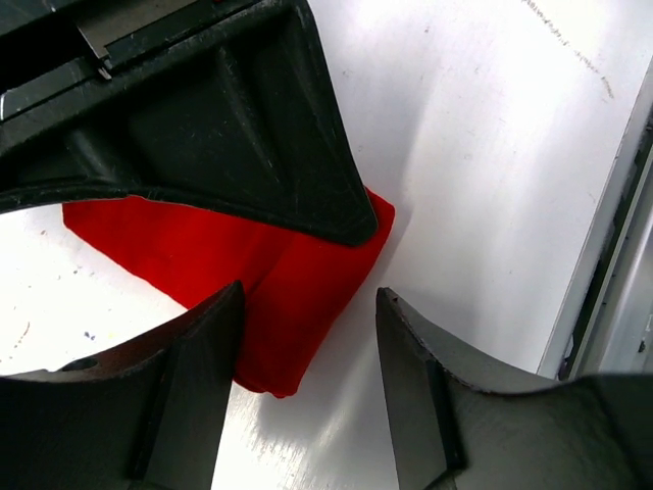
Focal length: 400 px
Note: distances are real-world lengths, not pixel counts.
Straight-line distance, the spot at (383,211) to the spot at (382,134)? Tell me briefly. The distance is about 44 mm.
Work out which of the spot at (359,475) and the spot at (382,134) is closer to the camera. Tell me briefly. That's the spot at (359,475).
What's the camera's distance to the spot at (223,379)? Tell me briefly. 119 mm or so.
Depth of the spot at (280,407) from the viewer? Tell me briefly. The depth is 160 mm.
